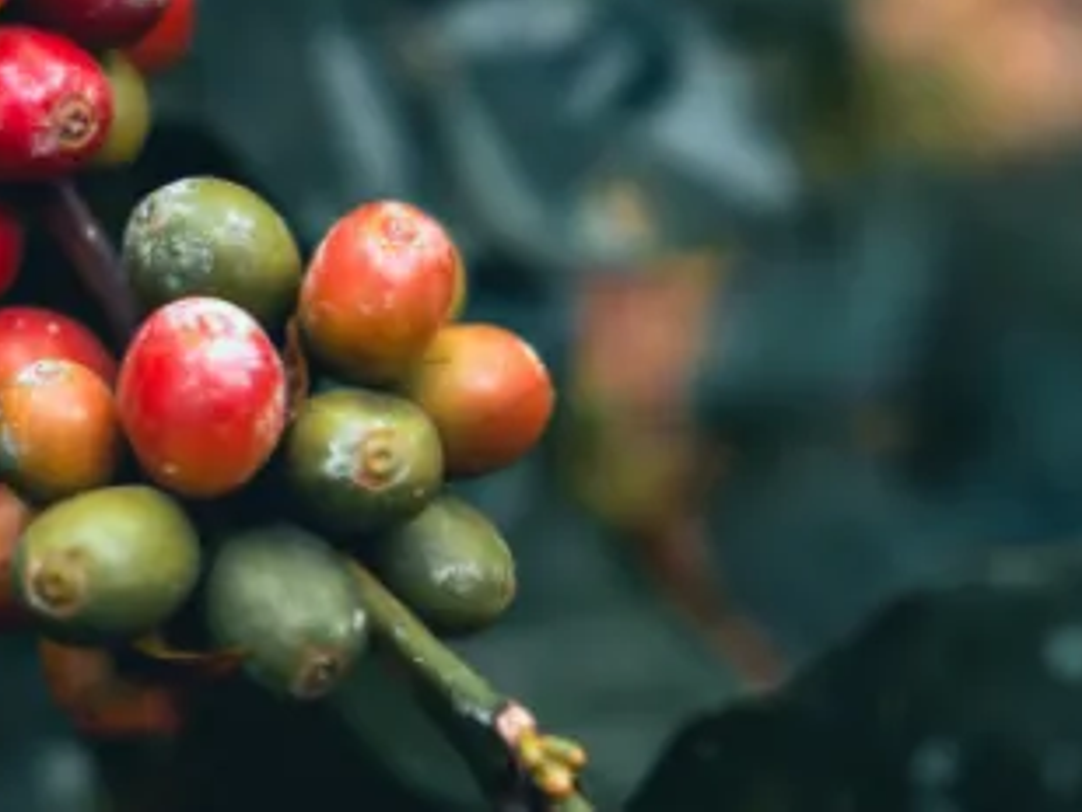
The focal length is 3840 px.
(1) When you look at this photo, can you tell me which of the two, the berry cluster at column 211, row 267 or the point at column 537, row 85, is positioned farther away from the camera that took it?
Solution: The point at column 537, row 85
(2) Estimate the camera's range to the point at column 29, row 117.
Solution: Roughly 28.6 cm
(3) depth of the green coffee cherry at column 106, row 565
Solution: Roughly 26.7 cm
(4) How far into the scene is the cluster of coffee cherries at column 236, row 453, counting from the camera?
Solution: Roughly 26.9 cm
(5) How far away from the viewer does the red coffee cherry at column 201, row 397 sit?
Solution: Roughly 26.7 cm
